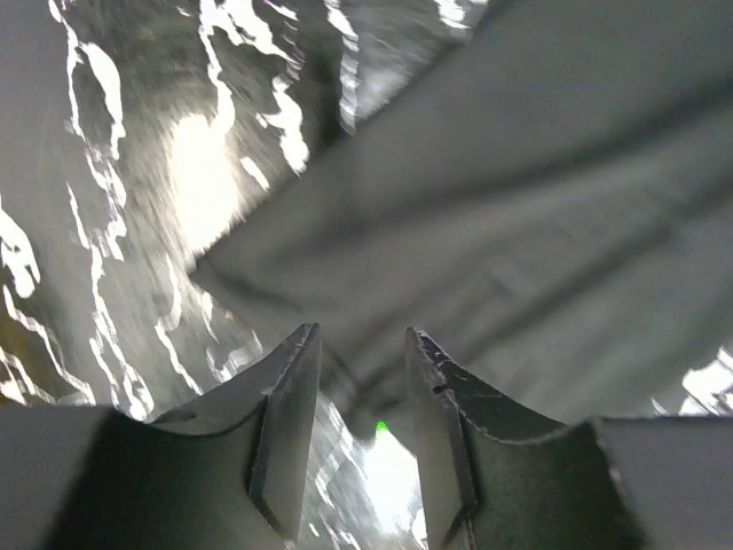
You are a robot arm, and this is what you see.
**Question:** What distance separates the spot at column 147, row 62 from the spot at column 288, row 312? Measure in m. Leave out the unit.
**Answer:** 0.121

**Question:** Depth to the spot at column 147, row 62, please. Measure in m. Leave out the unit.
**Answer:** 0.167

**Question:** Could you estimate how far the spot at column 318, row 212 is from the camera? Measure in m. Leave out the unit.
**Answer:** 0.201

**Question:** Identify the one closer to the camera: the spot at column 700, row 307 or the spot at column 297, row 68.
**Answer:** spot at column 297, row 68

